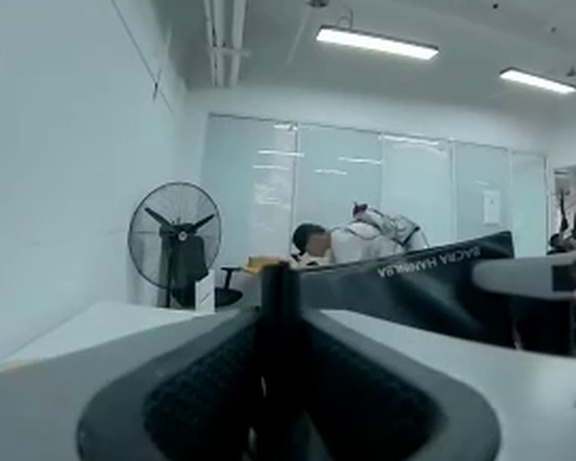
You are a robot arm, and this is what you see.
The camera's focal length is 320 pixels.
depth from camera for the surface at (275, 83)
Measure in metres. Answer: 3.83 m.
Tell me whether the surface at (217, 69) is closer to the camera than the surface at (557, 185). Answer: Yes.
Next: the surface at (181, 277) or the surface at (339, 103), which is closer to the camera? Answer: The surface at (181, 277).
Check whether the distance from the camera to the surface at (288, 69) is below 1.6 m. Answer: No.
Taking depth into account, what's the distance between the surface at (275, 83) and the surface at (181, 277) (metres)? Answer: 2.71 m.
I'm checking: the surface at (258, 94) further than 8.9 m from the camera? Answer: No.
